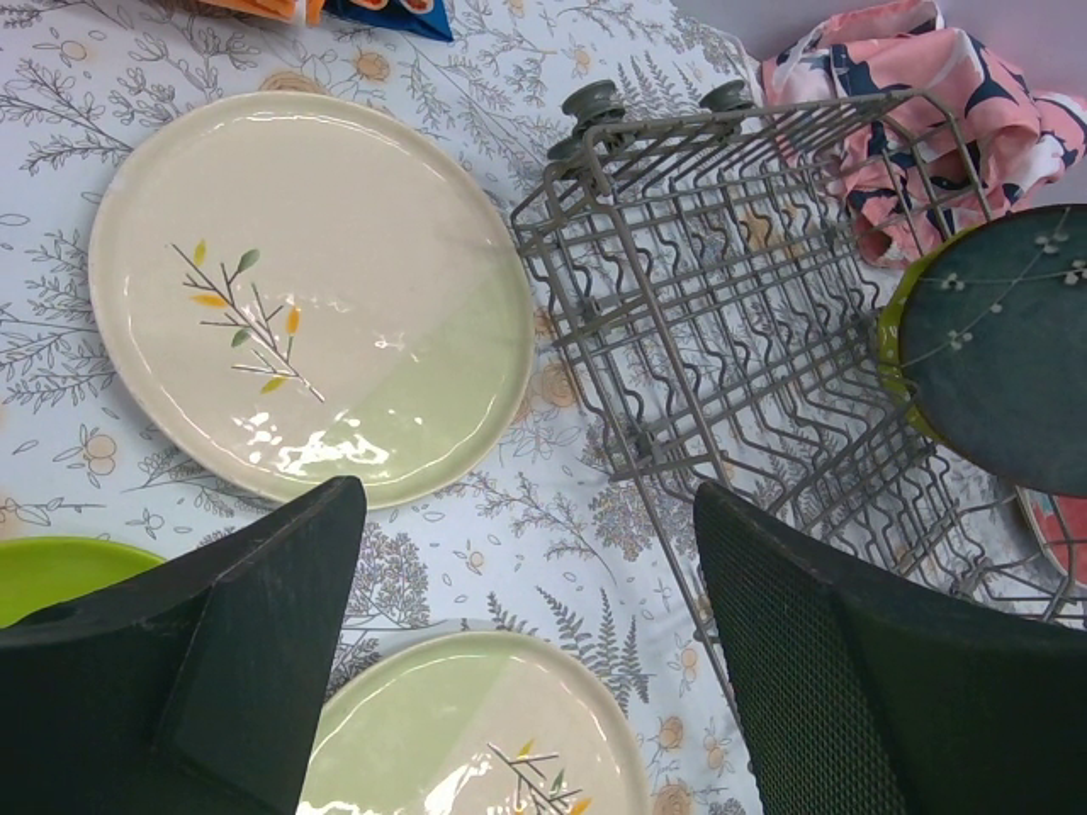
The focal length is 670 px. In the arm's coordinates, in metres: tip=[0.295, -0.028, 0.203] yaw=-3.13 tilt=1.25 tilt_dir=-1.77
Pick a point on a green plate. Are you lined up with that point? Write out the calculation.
Green plate: pixel (43, 569)
Going straight down, the gripper lands at: (305, 558)
Offset right in the picture ≈ -0.094 m
Offset up in the picture ≈ -0.010 m
Picture right, in the arm's axes = (cos(yaw), sin(yaw)) = (cos(-3.13), sin(-3.13)) = (-1.000, -0.012)
Picture up, in the arm's axes = (-sin(yaw), cos(yaw)) = (0.012, -1.000)
Move = offset right · picture right + offset up · picture up = -0.094 · (-1.000, -0.012) + (-0.010) · (0.012, -1.000) = (0.094, 0.011) m
New position = tip + move = (0.295, -0.028) + (0.094, 0.011) = (0.389, -0.017) m
Distance to move = √(0.094² + 0.011²) = 0.095 m
Lined up (within 0.02 m)? 0.095 ≥ 0.02, so no
